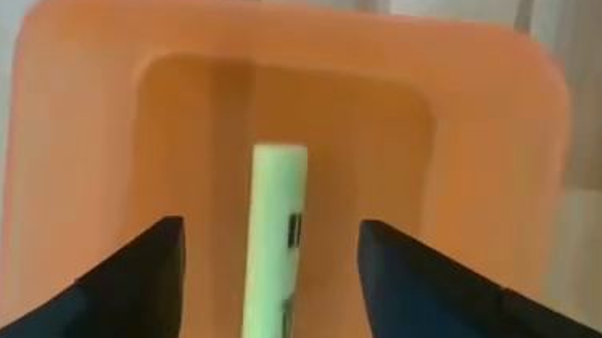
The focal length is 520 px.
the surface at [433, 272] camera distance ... 8.4 cm
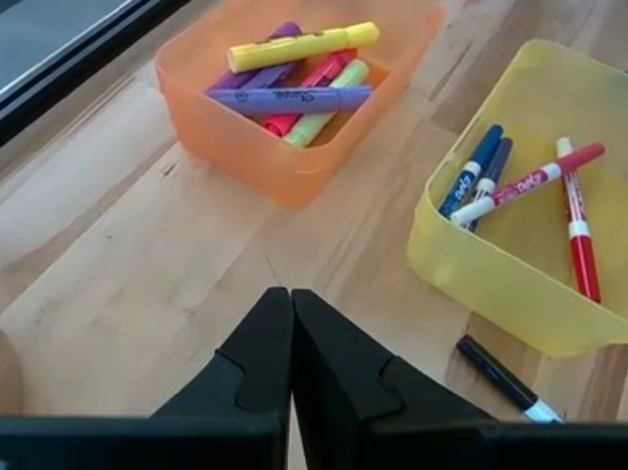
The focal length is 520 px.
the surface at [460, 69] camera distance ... 44.6 cm
